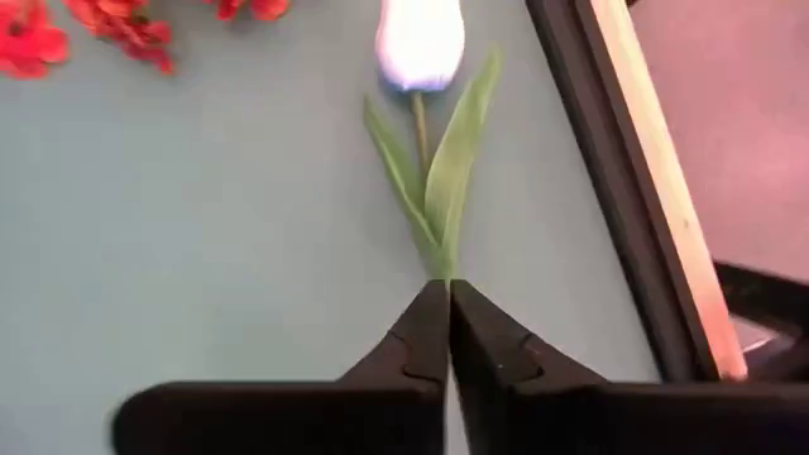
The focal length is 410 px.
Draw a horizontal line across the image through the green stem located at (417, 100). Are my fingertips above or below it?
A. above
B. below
B
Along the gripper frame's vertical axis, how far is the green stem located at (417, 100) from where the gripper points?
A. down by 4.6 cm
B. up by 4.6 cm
B
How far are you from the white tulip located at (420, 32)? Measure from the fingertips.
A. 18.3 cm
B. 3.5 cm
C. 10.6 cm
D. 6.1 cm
C
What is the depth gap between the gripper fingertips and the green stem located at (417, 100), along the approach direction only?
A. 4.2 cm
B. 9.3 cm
B
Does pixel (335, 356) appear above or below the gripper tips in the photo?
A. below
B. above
A
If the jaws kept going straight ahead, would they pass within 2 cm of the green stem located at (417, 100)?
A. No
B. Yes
A
